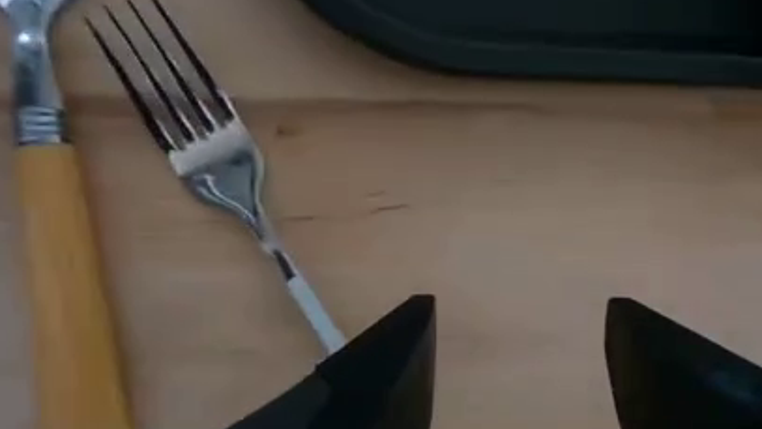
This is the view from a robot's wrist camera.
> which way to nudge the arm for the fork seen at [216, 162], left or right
Left.
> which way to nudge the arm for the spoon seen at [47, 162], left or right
Left.
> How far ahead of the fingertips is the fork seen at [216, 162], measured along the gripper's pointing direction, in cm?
5.5 cm.
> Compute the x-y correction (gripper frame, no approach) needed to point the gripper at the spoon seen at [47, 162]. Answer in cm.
10.8 cm to the left, 2.1 cm up.
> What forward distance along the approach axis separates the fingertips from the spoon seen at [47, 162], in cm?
3.8 cm.
